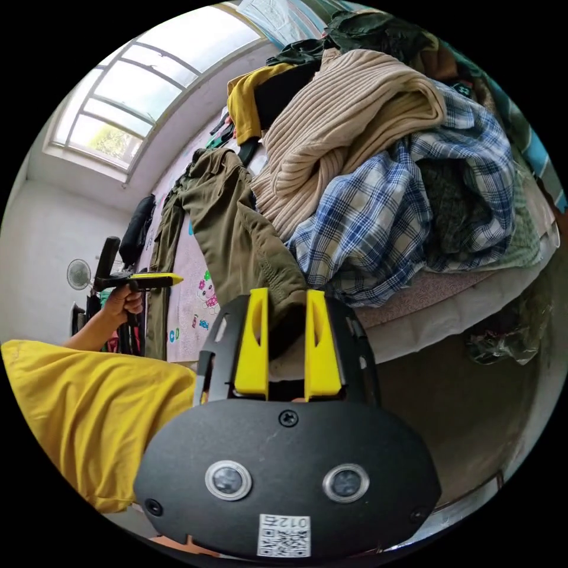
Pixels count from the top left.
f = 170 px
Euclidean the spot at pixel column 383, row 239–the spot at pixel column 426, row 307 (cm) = 11.4
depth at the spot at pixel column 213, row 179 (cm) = 53.1
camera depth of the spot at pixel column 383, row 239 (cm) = 14.2
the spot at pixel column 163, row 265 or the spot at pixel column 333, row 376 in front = spot at pixel column 333, row 376
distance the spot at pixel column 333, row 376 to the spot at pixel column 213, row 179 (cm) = 72.6
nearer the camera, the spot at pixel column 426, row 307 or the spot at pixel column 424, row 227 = spot at pixel column 424, row 227
